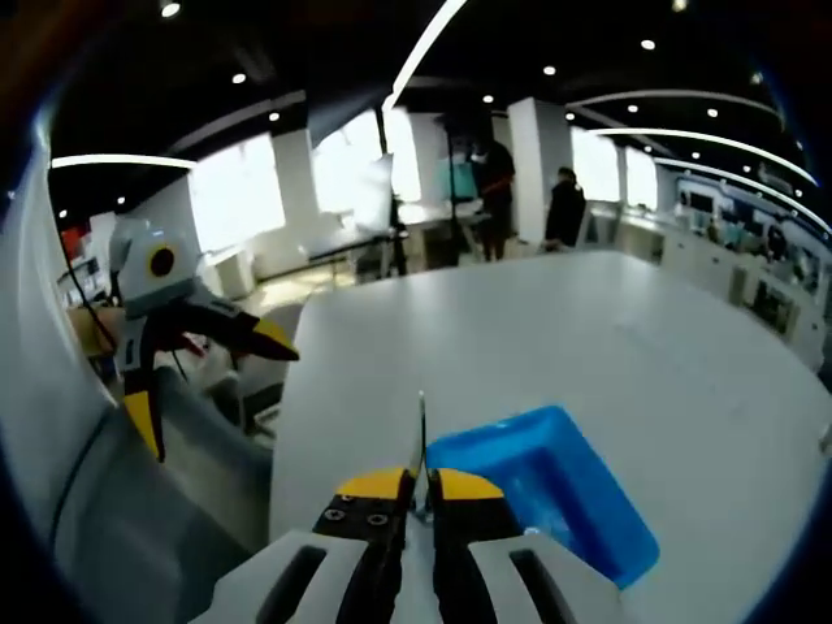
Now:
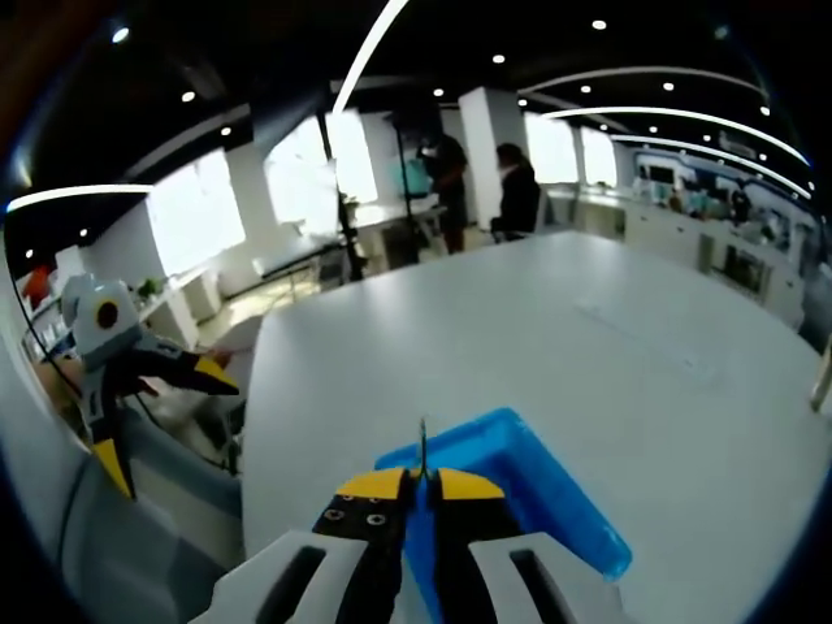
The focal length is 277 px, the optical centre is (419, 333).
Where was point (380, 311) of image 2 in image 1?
[420, 307]
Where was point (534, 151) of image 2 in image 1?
[579, 167]
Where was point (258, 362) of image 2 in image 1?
[297, 342]
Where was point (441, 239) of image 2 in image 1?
[480, 246]
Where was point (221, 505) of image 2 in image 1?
[250, 480]
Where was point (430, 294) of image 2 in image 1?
[475, 296]
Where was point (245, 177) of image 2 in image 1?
[291, 163]
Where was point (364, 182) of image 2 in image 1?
[410, 181]
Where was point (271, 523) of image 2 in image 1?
[299, 501]
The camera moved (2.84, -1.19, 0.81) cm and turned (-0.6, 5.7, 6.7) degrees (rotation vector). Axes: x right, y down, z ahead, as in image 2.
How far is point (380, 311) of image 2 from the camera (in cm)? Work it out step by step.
Same point in image 1: (420, 307)
Lens distortion: small
Without the rotation = (420, 307) rotated by (0.6, -5.7, -6.7) degrees = (389, 306)
Disparity in x = 389 - 380 = 9 px, too small to triangulate
Depth: about 54.7 cm
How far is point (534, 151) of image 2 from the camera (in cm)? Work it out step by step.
Same point in image 1: (579, 167)
Lens distortion: too large to triangulate
Depth: about 352.2 cm
